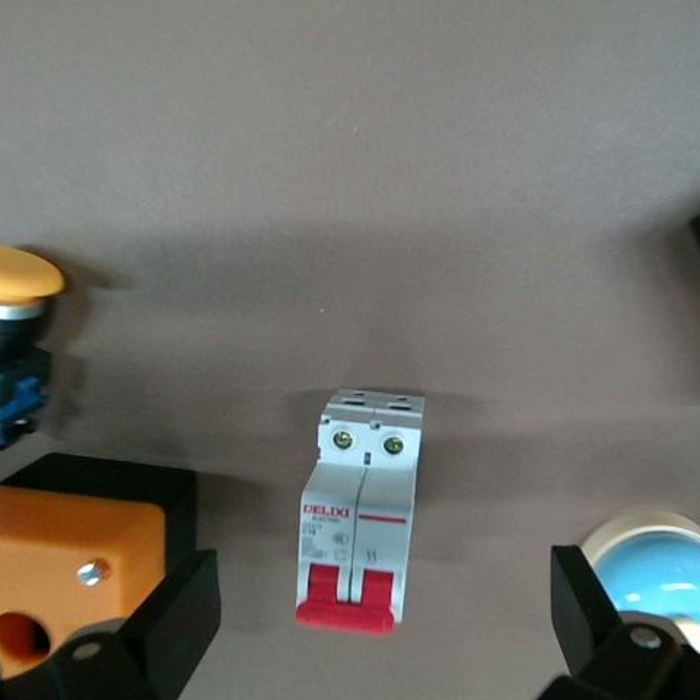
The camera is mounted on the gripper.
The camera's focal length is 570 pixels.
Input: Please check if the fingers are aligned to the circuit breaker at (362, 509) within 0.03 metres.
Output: yes
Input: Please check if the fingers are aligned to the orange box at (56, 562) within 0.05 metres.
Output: no
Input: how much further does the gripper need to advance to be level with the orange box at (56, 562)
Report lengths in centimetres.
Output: 2.3 centimetres or so.
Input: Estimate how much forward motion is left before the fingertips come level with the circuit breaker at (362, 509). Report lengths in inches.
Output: 0.6 inches ahead.
